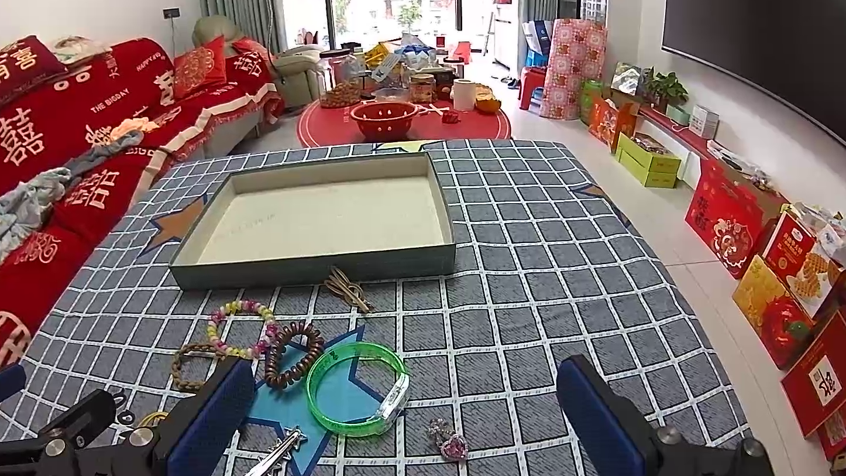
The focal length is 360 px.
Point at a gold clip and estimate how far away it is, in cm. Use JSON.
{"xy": [346, 289], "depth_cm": 31.3}
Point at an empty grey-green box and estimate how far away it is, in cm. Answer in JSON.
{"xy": [320, 270], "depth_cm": 32.4}
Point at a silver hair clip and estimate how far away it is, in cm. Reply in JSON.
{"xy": [270, 458], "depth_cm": 20.0}
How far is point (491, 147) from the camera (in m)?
0.568
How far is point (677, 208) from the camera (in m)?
1.424
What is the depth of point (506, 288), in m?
0.318
